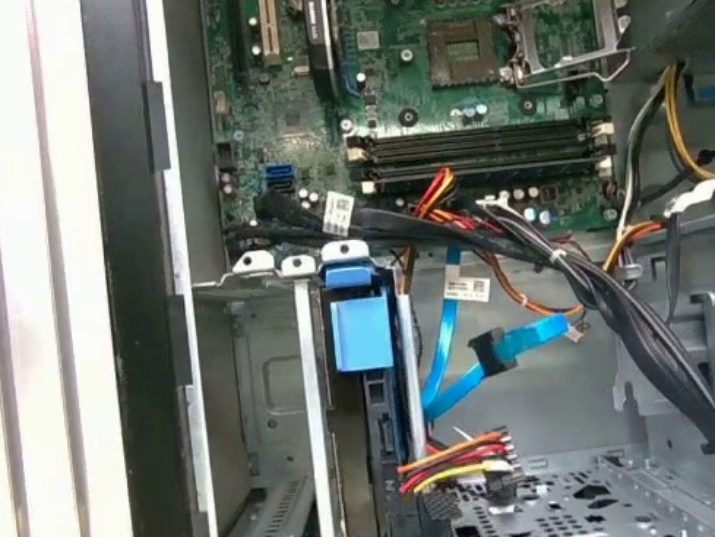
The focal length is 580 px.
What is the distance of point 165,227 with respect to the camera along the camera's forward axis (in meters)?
0.208

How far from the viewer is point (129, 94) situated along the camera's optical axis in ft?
0.678

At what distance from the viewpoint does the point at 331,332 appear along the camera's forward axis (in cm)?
22.0

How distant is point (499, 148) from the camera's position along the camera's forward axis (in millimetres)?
355

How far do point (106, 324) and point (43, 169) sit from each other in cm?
11.0

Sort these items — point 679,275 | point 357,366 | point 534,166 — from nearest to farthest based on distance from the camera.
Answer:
1. point 357,366
2. point 679,275
3. point 534,166

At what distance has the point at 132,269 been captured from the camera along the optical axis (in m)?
0.202

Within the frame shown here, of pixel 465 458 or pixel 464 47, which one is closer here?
pixel 465 458

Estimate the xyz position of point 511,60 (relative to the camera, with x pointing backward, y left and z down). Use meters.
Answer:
(-0.363, -0.096, -0.129)

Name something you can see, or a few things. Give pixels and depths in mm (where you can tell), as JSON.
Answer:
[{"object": "disk", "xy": [358, 337], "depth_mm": 216}, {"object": "loose blue data wire", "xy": [480, 357]}]

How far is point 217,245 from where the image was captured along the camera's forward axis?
1.124 feet

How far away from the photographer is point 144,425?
19.8cm

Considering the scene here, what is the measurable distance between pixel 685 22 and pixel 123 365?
314 mm

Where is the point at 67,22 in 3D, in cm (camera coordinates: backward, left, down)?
(-39.5, 19.1, -16.2)

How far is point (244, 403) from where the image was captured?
36.7 cm

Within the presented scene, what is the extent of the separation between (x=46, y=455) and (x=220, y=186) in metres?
0.207

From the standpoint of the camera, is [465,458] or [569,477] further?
[569,477]

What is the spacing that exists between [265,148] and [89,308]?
15.4 centimetres
